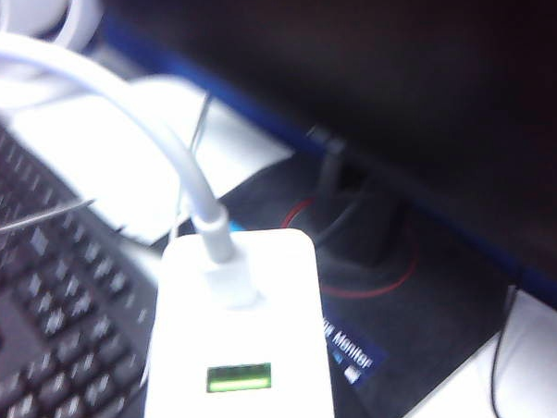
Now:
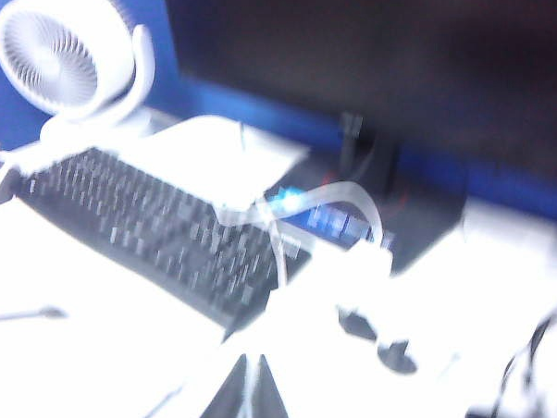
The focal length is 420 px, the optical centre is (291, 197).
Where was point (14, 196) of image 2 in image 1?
out of view
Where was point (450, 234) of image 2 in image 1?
[469, 365]
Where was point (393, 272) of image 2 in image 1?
out of view
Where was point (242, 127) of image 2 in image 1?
[209, 103]
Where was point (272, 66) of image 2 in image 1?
[210, 20]
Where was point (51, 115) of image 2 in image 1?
out of view
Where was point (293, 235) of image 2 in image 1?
hidden
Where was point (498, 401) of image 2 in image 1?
out of view
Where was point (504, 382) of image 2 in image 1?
out of view
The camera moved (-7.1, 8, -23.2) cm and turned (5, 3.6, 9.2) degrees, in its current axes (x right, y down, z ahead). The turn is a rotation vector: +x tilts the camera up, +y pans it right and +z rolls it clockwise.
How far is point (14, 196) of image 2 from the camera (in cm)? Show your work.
In image 1: out of view, so can't triangulate
Estimated depth ≈ 62.1 cm
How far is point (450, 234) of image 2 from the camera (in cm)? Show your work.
In image 1: (469, 365)
Lens distortion: small
Without the rotation = (469, 365) rotated by (-5, -3.6, -9.2) degrees = (472, 374)
Parallax in y = 374 − 234 = 140 px
Pixels from centre = 374 − 197 = 177 px
Depth = (focal length × move down − pixels from centre × move ahead) / parallax = (420 × 8 − 177 × (-23.2)) / 140 = (3360 − (-4106.4)) / 140 = 7466.4 / 140 = 53.3 cm
